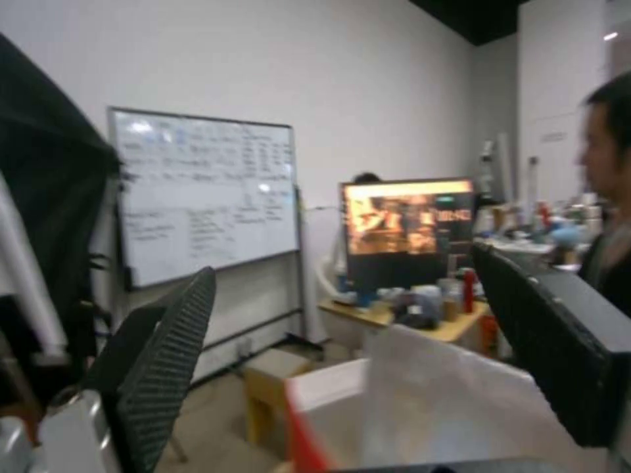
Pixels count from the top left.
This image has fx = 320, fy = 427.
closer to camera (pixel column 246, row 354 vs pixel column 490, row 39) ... pixel column 246, row 354
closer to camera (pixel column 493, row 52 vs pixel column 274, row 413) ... pixel column 274, row 413
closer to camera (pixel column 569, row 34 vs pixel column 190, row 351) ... pixel column 190, row 351
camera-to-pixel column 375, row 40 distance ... 12.6 ft
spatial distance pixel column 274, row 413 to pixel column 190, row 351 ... 7.1 ft
